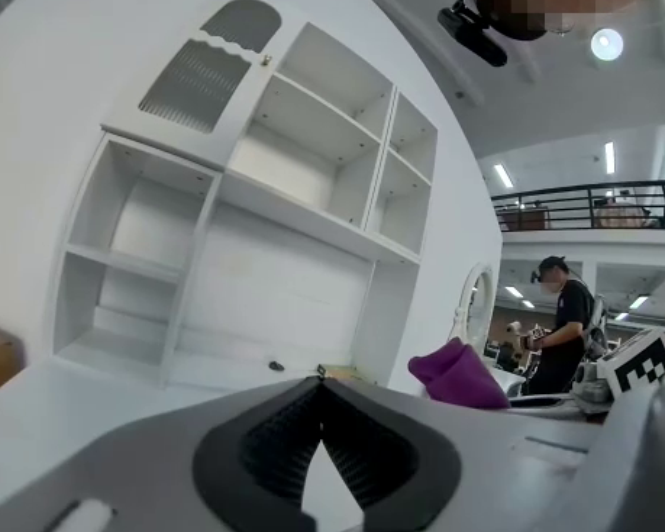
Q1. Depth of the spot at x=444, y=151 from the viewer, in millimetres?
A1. ~1301 millimetres

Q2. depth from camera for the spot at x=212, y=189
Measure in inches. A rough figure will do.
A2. ~16 inches

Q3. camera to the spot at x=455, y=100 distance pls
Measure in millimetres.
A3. ~3685 millimetres

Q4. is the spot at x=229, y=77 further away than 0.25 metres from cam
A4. Yes

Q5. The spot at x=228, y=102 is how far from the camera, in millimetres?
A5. ~398 millimetres

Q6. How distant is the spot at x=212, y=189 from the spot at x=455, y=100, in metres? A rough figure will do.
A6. ~5.49 metres

